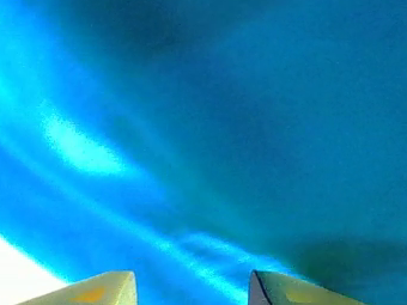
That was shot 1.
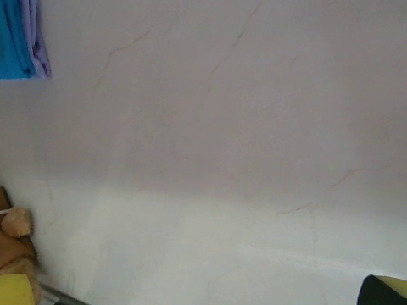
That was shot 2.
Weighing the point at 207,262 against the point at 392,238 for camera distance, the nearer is the point at 392,238.
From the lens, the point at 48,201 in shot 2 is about 23 in away.
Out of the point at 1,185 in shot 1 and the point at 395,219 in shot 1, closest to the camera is the point at 395,219 in shot 1.
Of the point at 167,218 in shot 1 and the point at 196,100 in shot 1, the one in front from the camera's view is the point at 196,100 in shot 1.
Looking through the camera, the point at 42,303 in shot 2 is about 26 in away.
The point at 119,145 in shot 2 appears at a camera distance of 18 in.
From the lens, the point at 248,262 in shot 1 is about 5 in away.
